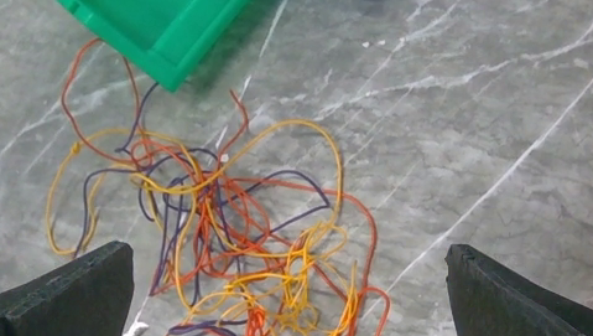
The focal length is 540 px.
Query: Along the viewing direction, how far away is the spot at x=72, y=221?
[1] 17.0 centimetres
[2] 25.6 centimetres
[3] 38.7 centimetres
Result: [3] 38.7 centimetres
Query: What's the straight distance from the spot at x=488, y=84 over to the spot at x=282, y=265?
[1] 34.2 centimetres
[2] 16.9 centimetres
Result: [2] 16.9 centimetres
Query: Estimate how far the spot at x=10, y=128 lies from the spot at x=526, y=151 in the physical scene.
[1] 37.9 centimetres
[2] 22.6 centimetres
[3] 63.7 centimetres
Result: [1] 37.9 centimetres
Query: Guess how far the spot at x=422, y=198 is from the lens.
[1] 17.6 centimetres
[2] 32.2 centimetres
Result: [2] 32.2 centimetres
Query: Could you estimate how far the spot at x=526, y=151 is from the camera?
[1] 31.2 centimetres
[2] 54.7 centimetres
Result: [1] 31.2 centimetres
Query: If I'm looking through this camera, how far away is the spot at x=282, y=265?
[1] 62.0 centimetres
[2] 214.1 centimetres
[3] 33.4 centimetres
[4] 115.2 centimetres
Result: [3] 33.4 centimetres
Query: need distance the spot at x=72, y=221 to the spot at x=381, y=140
[1] 11.3 centimetres
[2] 22.7 centimetres
[3] 45.6 centimetres
Result: [2] 22.7 centimetres
Query: Can you tell me whether the spot at x=10, y=128 or the spot at x=381, y=140 is closer to the camera?
[1] the spot at x=10, y=128
[2] the spot at x=381, y=140
Result: [2] the spot at x=381, y=140
